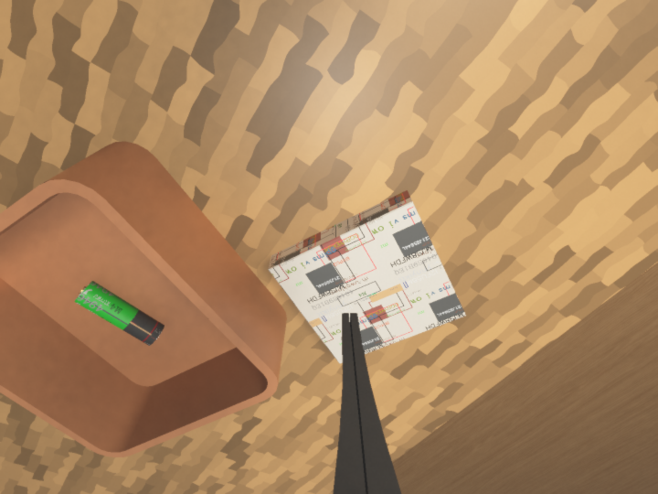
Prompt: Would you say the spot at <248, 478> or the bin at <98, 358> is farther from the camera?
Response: The spot at <248, 478>.

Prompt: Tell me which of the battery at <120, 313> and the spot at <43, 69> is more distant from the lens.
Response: The battery at <120, 313>.

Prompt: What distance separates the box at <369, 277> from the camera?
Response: Approximately 11.8 inches.

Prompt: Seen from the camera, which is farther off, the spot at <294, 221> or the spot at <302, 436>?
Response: The spot at <302, 436>.

